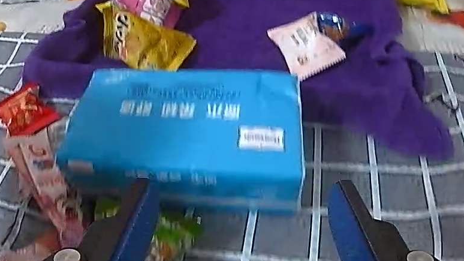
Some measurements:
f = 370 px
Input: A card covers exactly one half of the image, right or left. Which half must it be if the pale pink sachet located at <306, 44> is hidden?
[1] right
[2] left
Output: [1] right
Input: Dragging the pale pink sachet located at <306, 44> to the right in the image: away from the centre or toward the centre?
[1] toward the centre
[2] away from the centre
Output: [2] away from the centre
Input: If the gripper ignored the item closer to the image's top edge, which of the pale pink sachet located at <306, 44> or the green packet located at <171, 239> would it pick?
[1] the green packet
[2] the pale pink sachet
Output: [1] the green packet
